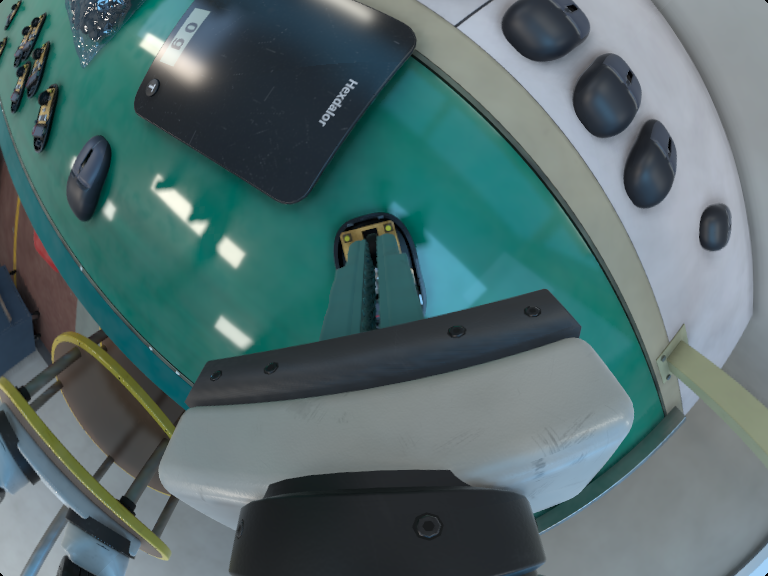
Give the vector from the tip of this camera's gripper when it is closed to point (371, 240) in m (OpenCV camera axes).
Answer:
(-0.003, -0.008, -0.004)

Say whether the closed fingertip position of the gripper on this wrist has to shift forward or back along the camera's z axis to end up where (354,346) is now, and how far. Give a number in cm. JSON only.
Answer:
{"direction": "back", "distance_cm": 11.1}

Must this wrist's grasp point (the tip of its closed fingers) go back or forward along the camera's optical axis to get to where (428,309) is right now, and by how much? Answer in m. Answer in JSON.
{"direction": "forward", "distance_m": 0.058}

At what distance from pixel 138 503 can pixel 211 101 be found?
271.0cm

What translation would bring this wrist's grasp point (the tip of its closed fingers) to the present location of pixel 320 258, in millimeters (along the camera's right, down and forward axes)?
(-46, -2, 44)

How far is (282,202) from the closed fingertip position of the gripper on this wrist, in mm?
81

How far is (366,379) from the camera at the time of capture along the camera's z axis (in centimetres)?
6.2

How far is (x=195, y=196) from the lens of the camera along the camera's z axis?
8.22 inches

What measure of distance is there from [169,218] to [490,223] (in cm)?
28.9

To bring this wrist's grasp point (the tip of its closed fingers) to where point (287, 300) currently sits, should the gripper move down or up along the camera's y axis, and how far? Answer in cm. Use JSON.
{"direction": "down", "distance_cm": 3.3}

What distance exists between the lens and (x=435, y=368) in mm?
60

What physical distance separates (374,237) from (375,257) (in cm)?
1.3

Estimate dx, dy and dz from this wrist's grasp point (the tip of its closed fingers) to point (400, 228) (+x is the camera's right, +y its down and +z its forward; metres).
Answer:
(0.018, -0.023, 0.031)

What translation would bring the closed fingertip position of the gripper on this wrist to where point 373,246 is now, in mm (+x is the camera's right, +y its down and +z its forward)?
(-1, -4, -6)

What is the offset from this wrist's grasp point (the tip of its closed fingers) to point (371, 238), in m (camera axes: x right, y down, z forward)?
(-0.003, -0.010, -0.003)

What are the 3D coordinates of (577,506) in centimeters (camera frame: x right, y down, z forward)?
(37.1, 41.9, 34.9)

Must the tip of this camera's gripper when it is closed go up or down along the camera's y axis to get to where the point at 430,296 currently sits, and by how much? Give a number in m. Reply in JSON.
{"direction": "down", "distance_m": 0.029}

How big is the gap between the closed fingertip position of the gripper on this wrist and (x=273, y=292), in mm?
109

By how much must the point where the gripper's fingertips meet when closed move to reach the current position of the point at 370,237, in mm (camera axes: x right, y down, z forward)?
(-3, -11, -2)

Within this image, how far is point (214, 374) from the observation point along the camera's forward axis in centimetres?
7.5
